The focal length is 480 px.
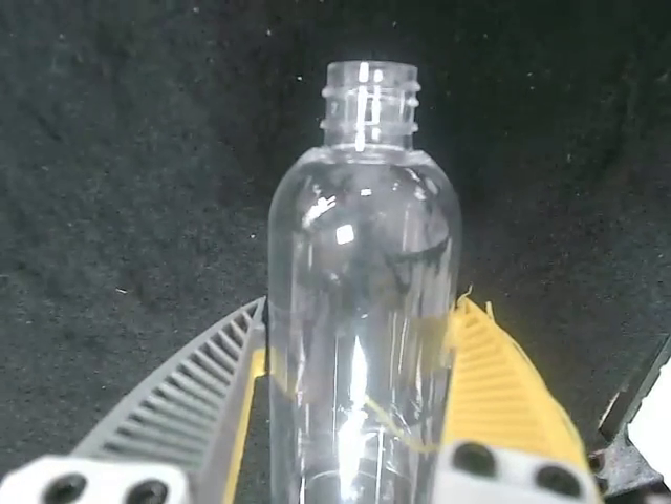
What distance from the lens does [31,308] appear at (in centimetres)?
15.5

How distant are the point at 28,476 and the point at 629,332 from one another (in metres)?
0.180

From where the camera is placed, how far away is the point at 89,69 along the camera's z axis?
12.5 centimetres

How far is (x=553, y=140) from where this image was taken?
0.450ft

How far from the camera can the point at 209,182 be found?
14.0 centimetres

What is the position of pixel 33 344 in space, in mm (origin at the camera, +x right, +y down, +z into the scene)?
(-98, 33, 162)

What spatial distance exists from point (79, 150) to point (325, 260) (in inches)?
3.19

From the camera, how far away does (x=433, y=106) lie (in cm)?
13.2

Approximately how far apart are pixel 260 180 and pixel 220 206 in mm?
15

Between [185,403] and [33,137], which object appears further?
[33,137]

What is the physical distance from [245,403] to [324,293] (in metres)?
0.029

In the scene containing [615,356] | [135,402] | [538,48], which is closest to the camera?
[135,402]

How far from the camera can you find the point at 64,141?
13.3cm

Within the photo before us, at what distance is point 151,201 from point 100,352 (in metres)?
0.060

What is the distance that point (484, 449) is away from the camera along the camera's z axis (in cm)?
7.9

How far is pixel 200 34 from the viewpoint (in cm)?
12.3

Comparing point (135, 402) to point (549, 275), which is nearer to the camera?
point (135, 402)

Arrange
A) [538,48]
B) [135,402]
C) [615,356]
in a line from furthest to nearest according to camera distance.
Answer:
[615,356] > [538,48] > [135,402]

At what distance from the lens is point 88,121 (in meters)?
0.131

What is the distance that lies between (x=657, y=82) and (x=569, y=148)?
0.028 metres

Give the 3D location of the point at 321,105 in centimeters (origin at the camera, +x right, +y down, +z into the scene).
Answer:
(0.0, -3.9, 13.2)

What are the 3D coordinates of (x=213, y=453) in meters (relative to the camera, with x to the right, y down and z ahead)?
(-0.019, 0.036, 0.084)

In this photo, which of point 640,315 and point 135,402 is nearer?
point 135,402
